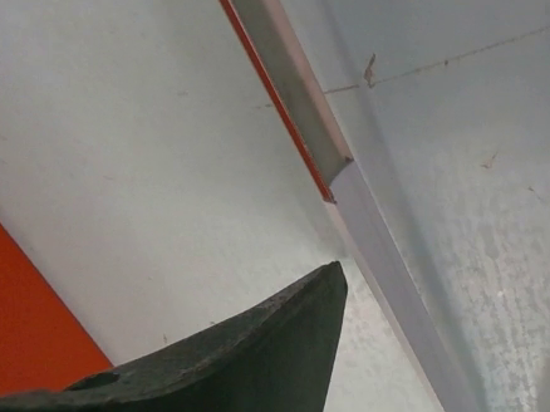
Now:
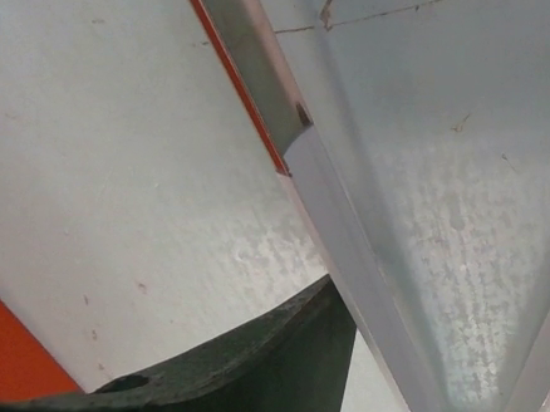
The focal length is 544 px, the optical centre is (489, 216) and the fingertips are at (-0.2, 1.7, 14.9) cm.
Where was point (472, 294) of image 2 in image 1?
[509, 320]
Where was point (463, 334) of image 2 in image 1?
[504, 359]
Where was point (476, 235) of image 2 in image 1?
[510, 262]
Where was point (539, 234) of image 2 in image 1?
out of view
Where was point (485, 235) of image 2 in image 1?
[518, 262]
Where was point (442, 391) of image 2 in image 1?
out of view
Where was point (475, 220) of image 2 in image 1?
[508, 248]
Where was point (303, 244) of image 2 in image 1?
[353, 278]
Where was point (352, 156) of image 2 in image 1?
[394, 196]
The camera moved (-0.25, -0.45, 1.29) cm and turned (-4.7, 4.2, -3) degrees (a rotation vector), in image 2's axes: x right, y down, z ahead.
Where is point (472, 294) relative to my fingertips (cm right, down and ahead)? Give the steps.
Match in image 1: (509, 320)
Lens distortion: small
With the camera's turn undone = (509, 320) rotated by (4.7, -4.2, 3) degrees = (465, 274)
Disparity in y = 274 - 294 = -20 px
Pixels from centre = 274 - 216 = 58 px
Depth = (focal length · move down - pixels from centre · move ahead) / disparity = (544 · (-0.45) - 58 · 1.29) / (-20) = (-244.8 - 74.82) / (-20) = -319.62 / (-20) = 16.0 cm
Right of the camera = (x - centre x) · depth / focal length = (472 - 489) · 16.0 / 544 = -0.5 cm
Down from the camera = (y - centre y) · depth / focal length = (294 - 216) · 16.0 / 544 = 2.3 cm
Offset = (right, down, depth) - fingertips = (-0.5, 2.3, 16.0) - (-0.2, 1.7, 14.9) = (-0.3, 0.6, 1.1) cm
Would closing now pinch that exact spot? maybe
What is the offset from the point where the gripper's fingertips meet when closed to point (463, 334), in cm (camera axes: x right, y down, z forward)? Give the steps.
Match in image 1: (504, 359)
Lens distortion: small
With the camera's turn undone = (504, 359) rotated by (4.7, -4.2, 3) degrees = (458, 312)
Disparity in y = 312 - 334 = -22 px
Pixels from centre = 312 - 216 = 96 px
Depth = (focal length · move down - pixels from centre · move ahead) / disparity = (544 · (-0.45) - 96 · 1.29) / (-22) = (-244.8 - 123.84) / (-22) = -368.64 / (-22) = 16.8 cm
Right of the camera = (x - centre x) · depth / focal length = (463 - 489) · 16.8 / 544 = -0.8 cm
Down from the camera = (y - centre y) · depth / focal length = (334 - 216) · 16.8 / 544 = 3.6 cm
Offset = (right, down, depth) - fingertips = (-0.8, 3.6, 16.8) - (-0.2, 1.7, 14.9) = (-0.6, 1.9, 1.9) cm
Would closing now pinch that exact spot? no
